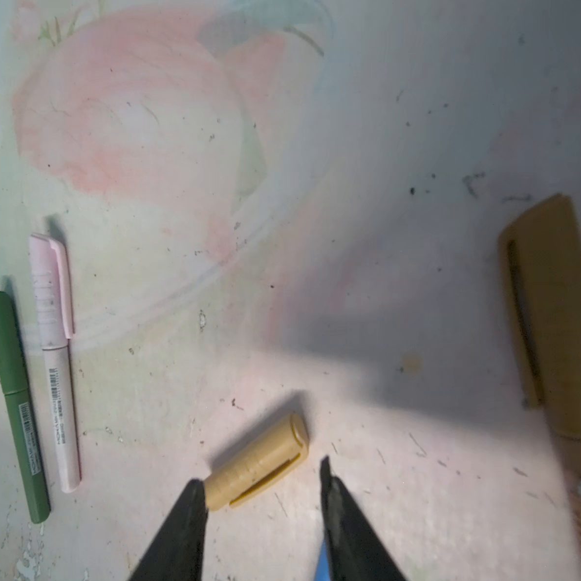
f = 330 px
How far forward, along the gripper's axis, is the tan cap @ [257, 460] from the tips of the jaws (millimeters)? Estimated 30 mm.
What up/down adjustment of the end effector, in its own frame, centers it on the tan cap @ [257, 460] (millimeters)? Go 22 mm down.
